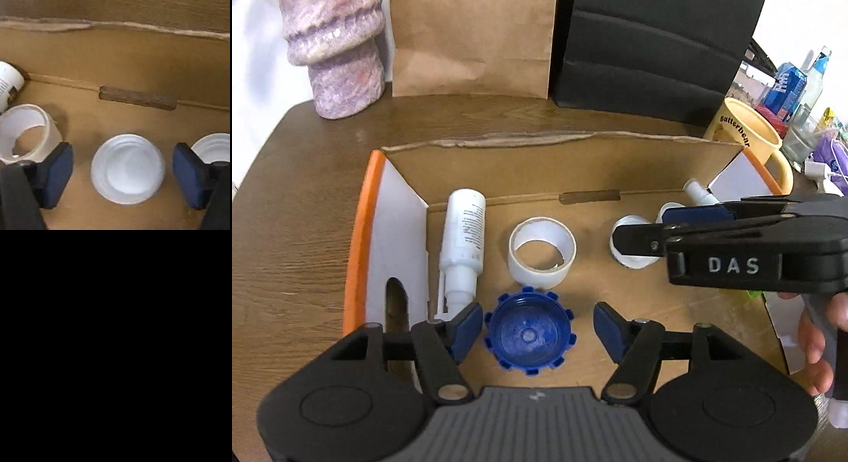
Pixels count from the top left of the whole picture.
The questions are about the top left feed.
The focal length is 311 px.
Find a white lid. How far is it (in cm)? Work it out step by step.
Location: (128, 168)
Opposite edges: (111, 202), (143, 137)
Span in pixels = sqrt((143 - 111)^2 + (202 - 137)^2) = 72 px
Real span ≈ 4.3 cm
Distance from the camera = focal length * real span / span in pixels = 311 * 4.3 / 72 = 18.6 cm
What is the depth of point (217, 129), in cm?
19.5
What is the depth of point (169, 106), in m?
0.210
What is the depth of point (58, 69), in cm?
23.4
